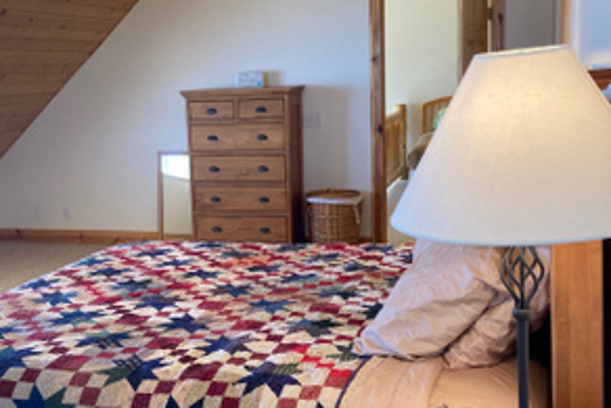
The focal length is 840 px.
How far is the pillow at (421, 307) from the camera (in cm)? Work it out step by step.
Edges: (357, 350), (499, 256)
Actual span ≈ 40.4 cm
Apparent span = √((499 - 357)² + (350 - 256)²) = 170 px
Depth = focal length · actual span / apparent span = 840 · 40.4 / 170 = 199.6 cm
